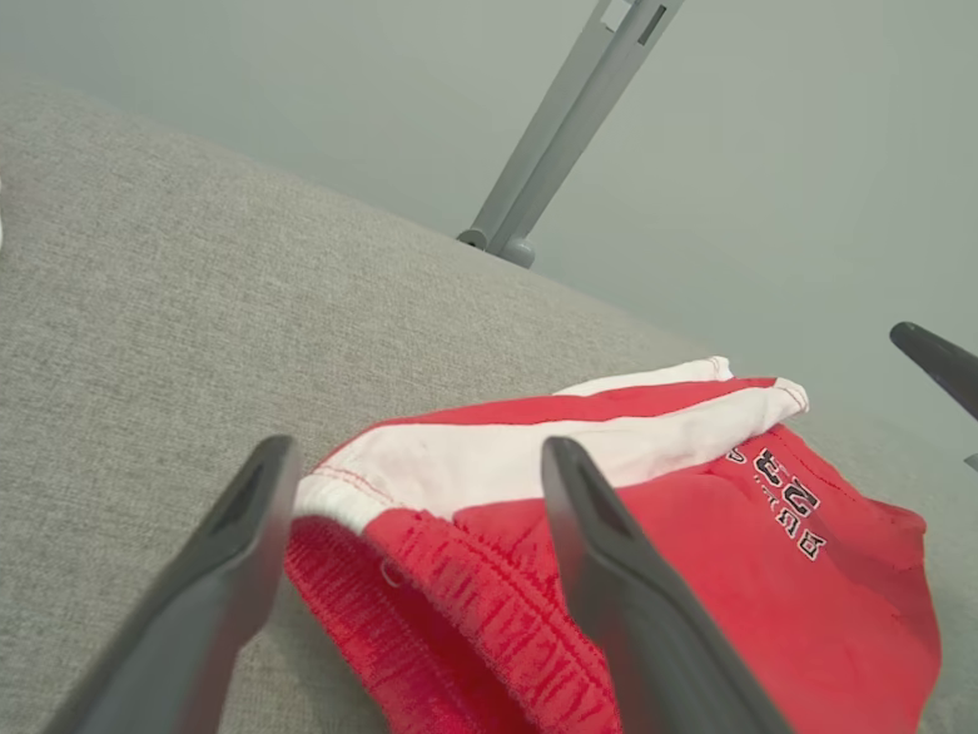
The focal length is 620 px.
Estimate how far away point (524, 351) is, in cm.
27.6
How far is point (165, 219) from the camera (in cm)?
22.7
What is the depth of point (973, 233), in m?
0.622
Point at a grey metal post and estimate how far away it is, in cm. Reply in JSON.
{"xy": [616, 40], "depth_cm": 48.6}
